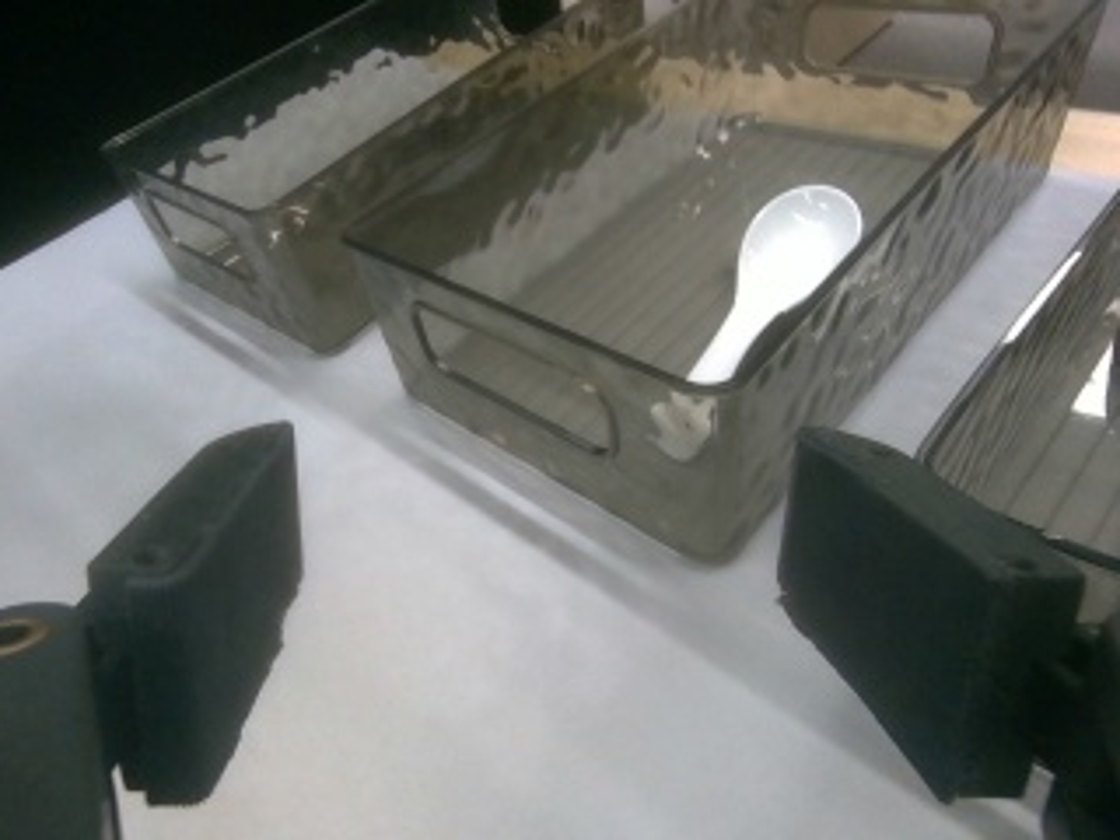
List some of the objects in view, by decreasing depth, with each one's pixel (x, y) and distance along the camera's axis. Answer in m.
translucent gray plastic bin: [250, 187]; 0.427 m
translucent gray plastic bin: [551, 292]; 0.337 m
white plastic spoon: [803, 232]; 0.298 m

